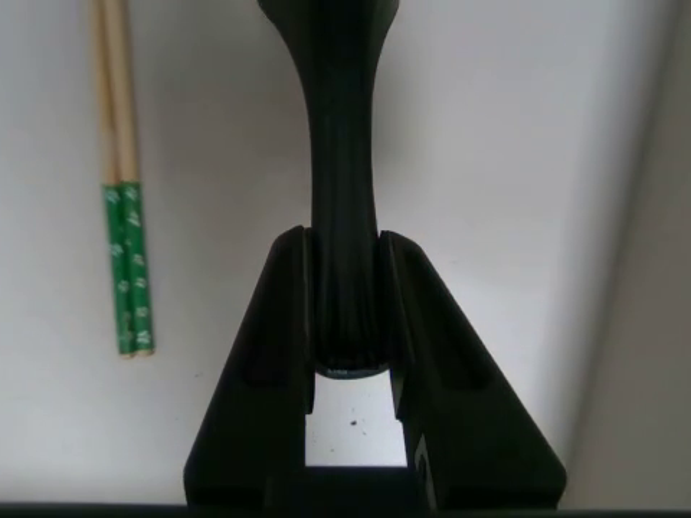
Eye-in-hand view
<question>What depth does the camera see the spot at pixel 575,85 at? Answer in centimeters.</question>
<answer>Roughly 21.8 centimeters.</answer>
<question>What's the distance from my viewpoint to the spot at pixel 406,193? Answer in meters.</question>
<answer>0.216 meters from the camera.</answer>
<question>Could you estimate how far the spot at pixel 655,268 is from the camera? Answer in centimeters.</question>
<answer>It's 19.7 centimeters away.</answer>
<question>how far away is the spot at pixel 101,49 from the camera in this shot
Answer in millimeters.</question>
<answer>Roughly 185 millimeters.</answer>
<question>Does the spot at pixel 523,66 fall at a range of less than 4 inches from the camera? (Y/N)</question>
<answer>N.</answer>
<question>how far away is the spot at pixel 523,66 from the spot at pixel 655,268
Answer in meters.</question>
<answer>0.101 meters or so.</answer>
